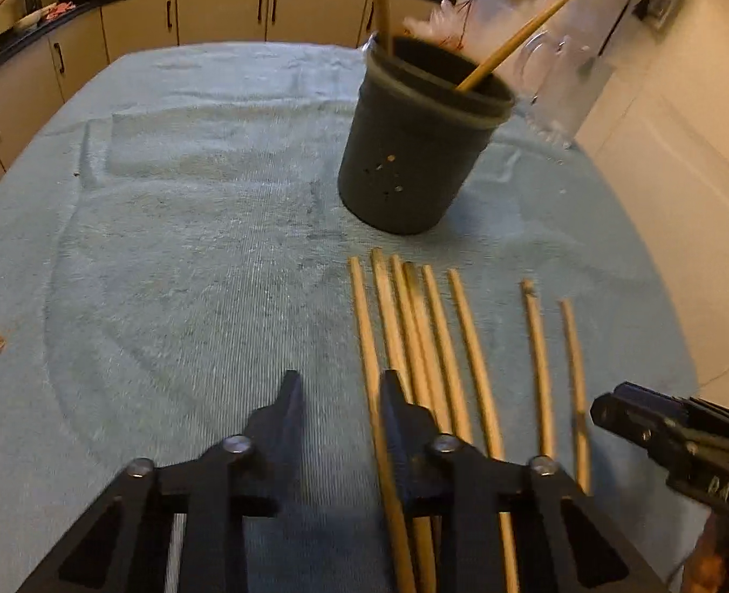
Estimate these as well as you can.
How far away from the viewer does the dark holder at 419,150 sit in inches?
5.8 inches
how far away is pixel 433,119 from the camera in this shot
[inches]
5.1 inches
what depth is pixel 138,146 at
[inches]
7.4 inches
Estimate the distance from the camera to pixel 299,361. [inches]
5.5 inches
What's the spatial distance between pixel 299,361 and pixel 239,479 in inches?
2.9 inches
How far into the scene is pixel 414,422, counting from the camera in inches?
3.4 inches
What's the distance to pixel 239,479 from the camera position in inches?
2.7 inches
How far does pixel 530,76 lie from the point of view of this shot in inches?
14.1 inches
